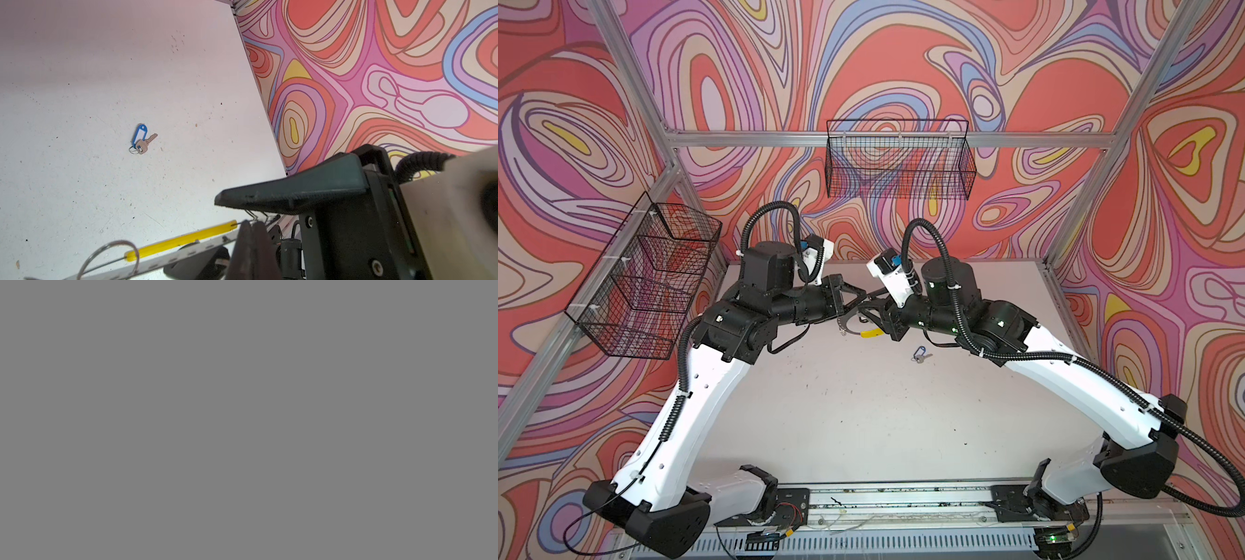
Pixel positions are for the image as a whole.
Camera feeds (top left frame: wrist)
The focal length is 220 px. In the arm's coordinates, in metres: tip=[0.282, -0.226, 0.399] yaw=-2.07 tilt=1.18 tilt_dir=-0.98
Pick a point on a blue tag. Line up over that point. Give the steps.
Blue tag: at (139, 140)
Going straight down, the gripper lands at: (45, 239)
Gap right in the image ≈ 0.095 m
Gap up in the image ≈ 0.164 m
Image right, in the arm's axes = (cos(yaw), sin(yaw)) = (cos(-2.07), sin(-2.07)) = (-0.479, -0.878)
Image up, in the arm's axes = (-sin(yaw), cos(yaw)) = (0.878, -0.479)
Move = gap right * image right + gap up * image up = 0.095 * (-0.479, -0.878) + 0.164 * (0.878, -0.479) = (0.098, -0.162) m
Target = tip + move = (0.282, -0.226) + (0.098, -0.162) = (0.380, -0.388) m
Distance to move = sqrt(0.098^2 + (-0.162)^2) = 0.189 m
Lined up before moving (within 0.02 m)? 0.189 >= 0.02, so no
